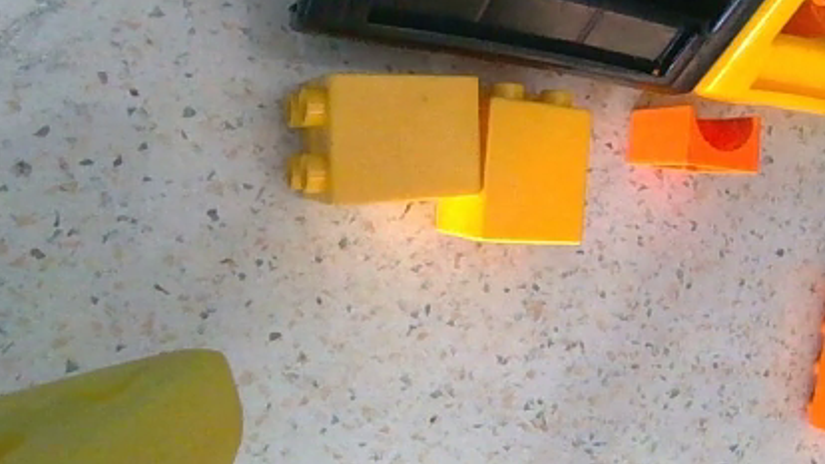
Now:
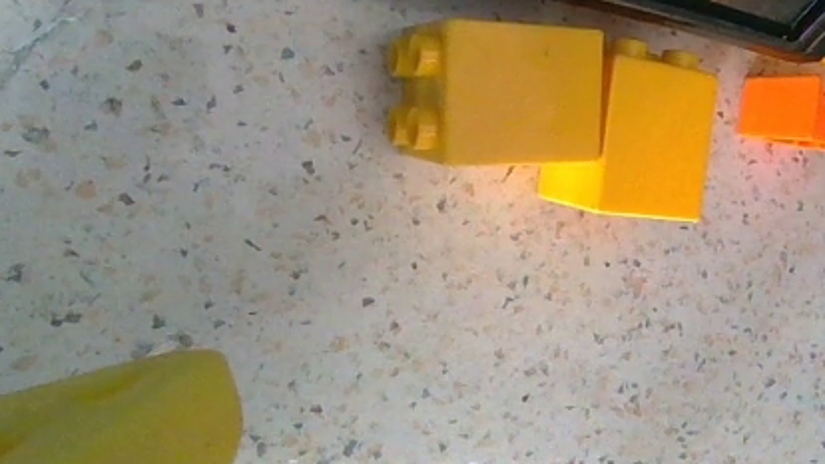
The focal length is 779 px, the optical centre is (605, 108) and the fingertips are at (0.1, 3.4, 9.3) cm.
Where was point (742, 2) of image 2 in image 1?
[610, 44]
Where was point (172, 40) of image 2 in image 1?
[78, 106]
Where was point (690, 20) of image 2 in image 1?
[563, 63]
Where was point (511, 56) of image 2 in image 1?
[391, 104]
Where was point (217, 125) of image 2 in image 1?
[123, 181]
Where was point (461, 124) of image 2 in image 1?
[346, 168]
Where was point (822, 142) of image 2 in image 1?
[699, 166]
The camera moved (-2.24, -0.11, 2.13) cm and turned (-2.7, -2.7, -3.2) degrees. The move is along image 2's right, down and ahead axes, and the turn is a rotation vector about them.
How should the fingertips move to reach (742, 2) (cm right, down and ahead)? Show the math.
In image 1: (610, 44)
Lens distortion: small
With the camera's turn undone = (610, 44) rotated by (2.7, 2.7, 3.2) degrees = (651, 8)
Shift in x = 651 - 742 = -91 px
Pixels from centre = 651 - 605 = 46 px
Depth = (focal length · move right - pixels from centre · move ahead) / shift = (779 · (-2.24) - 46 · 2.13) / (-91) = (-1744.96 - 97.98) / (-91) = -1842.94 / (-91) = 20.3 cm
Right of the camera = (x - centre x) · depth / focal length = (742 - 605) · 20.3 / 779 = 3.6 cm
Down from the camera = (y - centre y) · depth / focal length = (2 - 108) · 20.3 / 779 = -2.8 cm
From the fingertips = (right, down, depth) - fingertips = (3.6, -2.8, 20.3) - (0.1, 3.4, 9.3) = (3.5, -6.2, 11.0) cm
Would closing now pinch that exact spot? no
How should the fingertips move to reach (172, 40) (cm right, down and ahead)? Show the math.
In image 1: (78, 106)
Lens distortion: too large to triangulate
Depth ≈ 16.4 cm
Right of the camera = (x - centre x) · depth / focal length = (172 - 605) · 16.4 / 779 = -9.1 cm
Down from the camera = (y - centre y) · depth / focal length = (40 - 108) · 16.4 / 779 = -1.4 cm
From the fingertips = (right, down, depth) - fingertips = (-9.1, -1.4, 16.4) - (0.1, 3.4, 9.3) = (-9.2, -4.8, 7.1) cm
Would closing now pinch that exact spot? no
